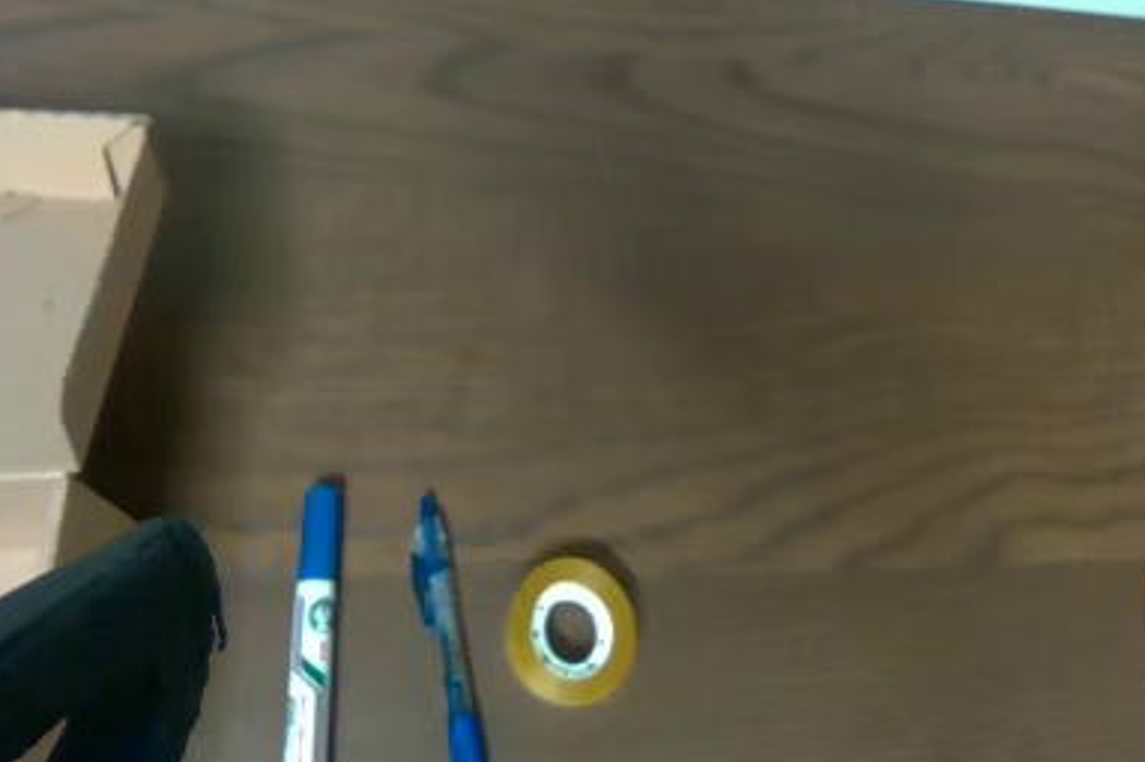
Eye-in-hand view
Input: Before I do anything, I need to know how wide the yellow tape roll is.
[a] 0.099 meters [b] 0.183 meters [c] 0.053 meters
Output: [c] 0.053 meters
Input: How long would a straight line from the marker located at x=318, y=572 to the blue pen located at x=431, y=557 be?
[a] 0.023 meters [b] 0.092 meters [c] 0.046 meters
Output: [c] 0.046 meters
